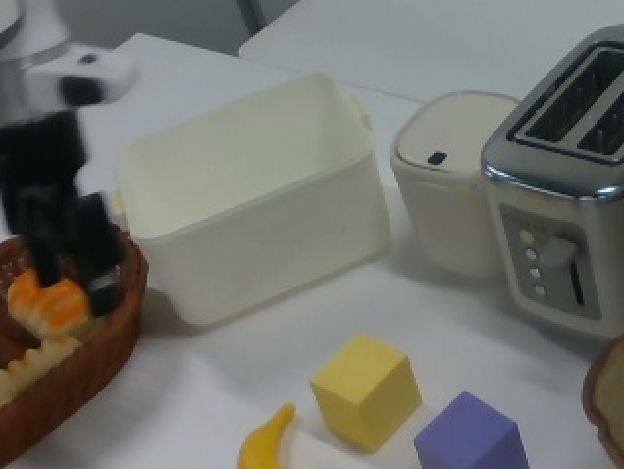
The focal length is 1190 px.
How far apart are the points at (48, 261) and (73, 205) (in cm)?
13.5
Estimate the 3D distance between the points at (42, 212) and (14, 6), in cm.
17.9
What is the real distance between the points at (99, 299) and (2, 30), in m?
0.235
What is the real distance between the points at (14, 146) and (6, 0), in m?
0.127
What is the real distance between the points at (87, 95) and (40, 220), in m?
0.116
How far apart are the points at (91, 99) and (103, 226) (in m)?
0.100
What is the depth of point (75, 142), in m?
0.930
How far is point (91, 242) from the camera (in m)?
0.907
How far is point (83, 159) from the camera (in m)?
0.940
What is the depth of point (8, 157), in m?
0.904
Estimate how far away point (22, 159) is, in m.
0.905
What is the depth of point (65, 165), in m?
0.922
